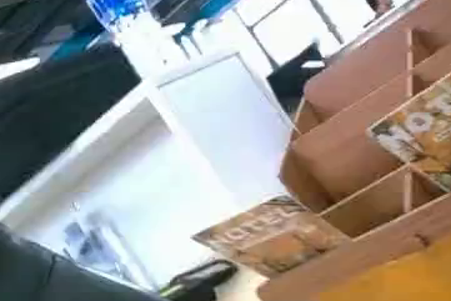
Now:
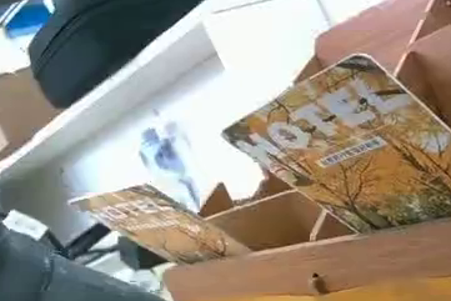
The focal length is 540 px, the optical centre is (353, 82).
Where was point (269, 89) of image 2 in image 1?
[208, 153]
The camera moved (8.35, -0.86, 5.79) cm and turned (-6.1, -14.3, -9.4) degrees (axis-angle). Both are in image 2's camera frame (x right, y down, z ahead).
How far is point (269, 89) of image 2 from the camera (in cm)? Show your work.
In image 1: (208, 153)
Lens distortion: small
Without the rotation = (208, 153) rotated by (6.1, 14.3, 9.4) degrees = (342, 81)
Parallax in x = 342 − 269 = 73 px
Pixels from centre = 342 − 353 = -11 px
Depth = (focal length × move right − pixels from centre × move ahead) / parallax = (540 × 8.35 − (-11) × 5.79) / 73 = (4509 − (-63.69)) / 73 = 4572.69 / 73 = 62.6 cm
